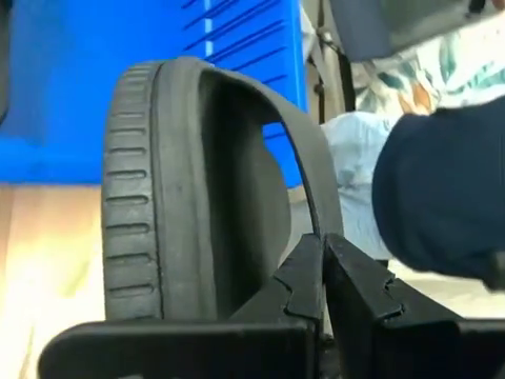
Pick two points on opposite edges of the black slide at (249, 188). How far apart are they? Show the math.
Real size ~ 7.9 cm
Edges: (103, 188), (336, 188)
Apparent size = 336 - 103 = 233 px
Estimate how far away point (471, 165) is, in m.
0.637
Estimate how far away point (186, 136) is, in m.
0.108
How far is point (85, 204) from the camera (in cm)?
38.3
